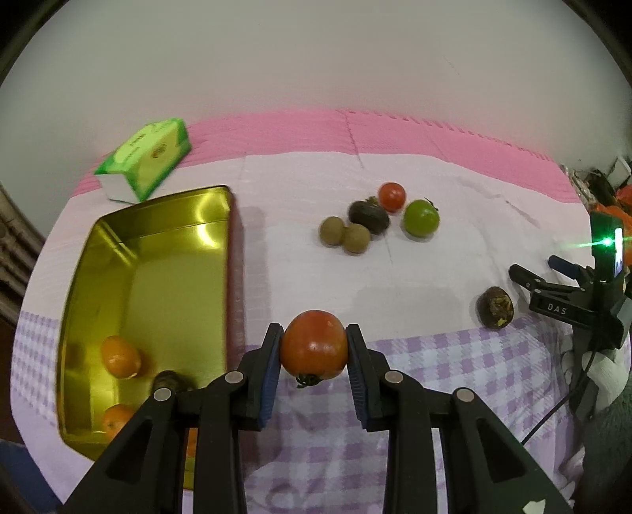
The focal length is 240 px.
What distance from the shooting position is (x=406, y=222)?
0.742 ft

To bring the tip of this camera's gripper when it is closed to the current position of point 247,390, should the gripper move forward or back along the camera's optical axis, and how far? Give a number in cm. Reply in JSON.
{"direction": "back", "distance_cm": 5.6}

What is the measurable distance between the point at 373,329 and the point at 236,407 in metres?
0.14

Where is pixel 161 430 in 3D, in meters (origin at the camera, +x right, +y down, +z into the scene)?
(-0.043, 0.045, 0.046)

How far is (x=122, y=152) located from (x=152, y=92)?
0.19 meters

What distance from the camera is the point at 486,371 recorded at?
0.526ft

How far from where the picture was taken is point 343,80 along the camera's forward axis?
12.75 inches

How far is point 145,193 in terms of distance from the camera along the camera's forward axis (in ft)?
0.86

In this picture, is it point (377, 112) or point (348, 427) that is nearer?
point (348, 427)

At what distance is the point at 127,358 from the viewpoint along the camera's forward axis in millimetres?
141

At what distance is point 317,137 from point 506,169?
0.36m

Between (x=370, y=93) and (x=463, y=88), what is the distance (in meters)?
0.19

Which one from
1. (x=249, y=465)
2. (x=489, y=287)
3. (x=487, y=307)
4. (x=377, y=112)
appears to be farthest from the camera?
(x=377, y=112)

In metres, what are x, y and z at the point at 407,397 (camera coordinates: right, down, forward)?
(0.029, 0.040, 0.064)

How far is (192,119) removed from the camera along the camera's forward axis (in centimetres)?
36.2

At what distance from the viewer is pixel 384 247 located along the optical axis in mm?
226

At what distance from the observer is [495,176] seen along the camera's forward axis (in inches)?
12.15

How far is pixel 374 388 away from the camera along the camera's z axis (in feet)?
0.23

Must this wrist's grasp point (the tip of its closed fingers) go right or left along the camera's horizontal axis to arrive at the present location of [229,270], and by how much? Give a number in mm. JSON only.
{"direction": "left", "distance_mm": 57}

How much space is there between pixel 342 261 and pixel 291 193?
0.10 meters

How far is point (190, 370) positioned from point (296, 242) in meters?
0.15

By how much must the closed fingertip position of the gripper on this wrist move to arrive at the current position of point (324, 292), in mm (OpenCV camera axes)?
(8, -15, 70)

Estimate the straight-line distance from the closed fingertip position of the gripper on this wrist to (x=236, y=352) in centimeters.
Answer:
6.0

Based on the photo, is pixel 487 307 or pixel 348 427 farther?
pixel 487 307

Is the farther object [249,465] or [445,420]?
[249,465]

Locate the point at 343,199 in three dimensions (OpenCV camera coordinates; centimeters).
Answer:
(3.1, -7.5, 25.7)

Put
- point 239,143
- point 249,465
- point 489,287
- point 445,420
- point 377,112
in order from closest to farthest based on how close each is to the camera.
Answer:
point 445,420 < point 249,465 < point 489,287 < point 239,143 < point 377,112
